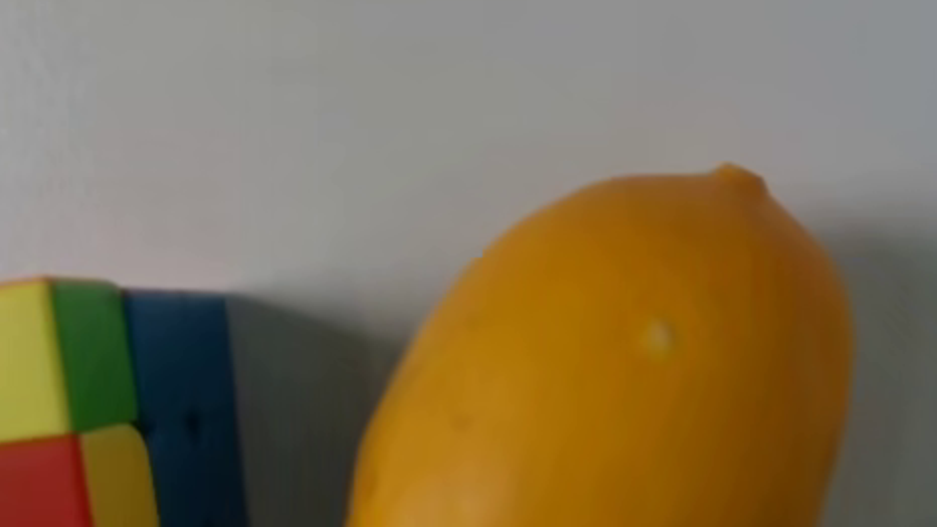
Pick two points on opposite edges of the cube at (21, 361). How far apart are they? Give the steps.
True size ≈ 1.8 cm
Opposite edges: (10, 284), (32, 437)
Size in the image = √((32 - 10)² + (437 - 284)²) = 155 px
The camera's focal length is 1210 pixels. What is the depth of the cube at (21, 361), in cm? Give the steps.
Distance = focal length × true size / size in the image = 1210 × 1.8 / 155 = 14.1 cm
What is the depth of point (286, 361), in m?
0.209
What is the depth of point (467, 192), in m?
0.205
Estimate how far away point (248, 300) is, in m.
0.209
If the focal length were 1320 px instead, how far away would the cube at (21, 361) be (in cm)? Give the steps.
Distance = focal length × true size / size in the image = 1320 × 1.8 / 155 = 15.3 cm
